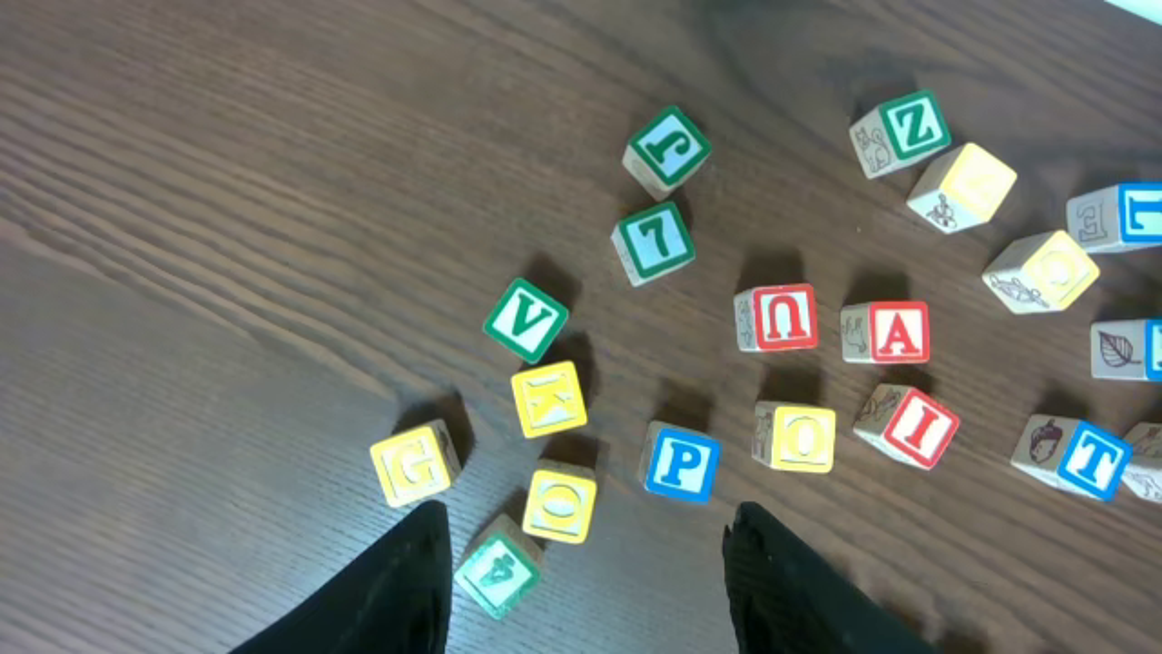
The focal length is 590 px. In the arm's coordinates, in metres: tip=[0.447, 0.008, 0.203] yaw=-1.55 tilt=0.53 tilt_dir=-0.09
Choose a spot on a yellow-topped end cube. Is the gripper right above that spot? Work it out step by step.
Yellow-topped end cube: at (563, 489)
Going straight down, the gripper lands at: (555, 428)
Gap right in the image: about 0.003 m
Gap up in the image: about -0.028 m
Image right, in the arm's axes = (cos(yaw), sin(yaw)) = (cos(-1.55), sin(-1.55)) = (0.021, -1.000)
Image up, in the arm's axes = (-sin(yaw), cos(yaw)) = (1.000, 0.021)
Move = gap right * image right + gap up * image up = 0.003 * (0.021, -1.000) + (-0.028) * (1.000, 0.021) = (-0.028, -0.004) m
New position = tip + move = (0.447, 0.008) + (-0.028, -0.004) = (0.419, 0.004) m
Distance to move = sqrt((-0.028)^2 + (-0.004)^2) = 0.028 m
Lined up (within 0.02 m)? 0.028 >= 0.02, so no
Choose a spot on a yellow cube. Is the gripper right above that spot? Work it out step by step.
Yellow cube: at (547, 387)
Going straight down, the gripper lands at: (555, 428)
Gap right in the image: about -0.005 m
Gap up in the image: about 0.019 m
Image right, in the arm's axes = (cos(yaw), sin(yaw)) = (cos(-1.55), sin(-1.55)) = (0.021, -1.000)
Image up, in the arm's axes = (-sin(yaw), cos(yaw)) = (1.000, 0.021)
Move = gap right * image right + gap up * image up = -0.005 * (0.021, -1.000) + 0.019 * (1.000, 0.021) = (0.019, 0.005) m
New position = tip + move = (0.447, 0.008) + (0.019, 0.005) = (0.466, 0.013) m
Distance to move = sqrt(0.019^2 + 0.005^2) = 0.01965 m
Lined up (within 0.02 m)? 0.01965 < 0.02, so yes
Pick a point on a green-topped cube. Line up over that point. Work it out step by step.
Green-topped cube: at (667, 151)
Going straight down, the gripper lands at: (555, 428)
Gap right in the image: about 0.051 m
Gap up in the image: about 0.131 m
Image right, in the arm's axes = (cos(yaw), sin(yaw)) = (cos(-1.55), sin(-1.55)) = (0.021, -1.000)
Image up, in the arm's axes = (-sin(yaw), cos(yaw)) = (1.000, 0.021)
Move = gap right * image right + gap up * image up = 0.051 * (0.021, -1.000) + 0.131 * (1.000, 0.021) = (0.132, -0.048) m
New position = tip + move = (0.447, 0.008) + (0.132, -0.048) = (0.579, -0.040) m
Distance to move = sqrt(0.132^2 + (-0.048)^2) = 0.140 m
Lined up already (within 0.02 m)? 0.140 >= 0.02, so no
